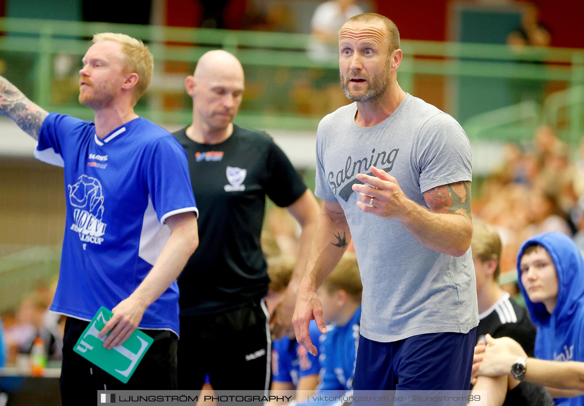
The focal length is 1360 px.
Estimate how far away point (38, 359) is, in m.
13.586
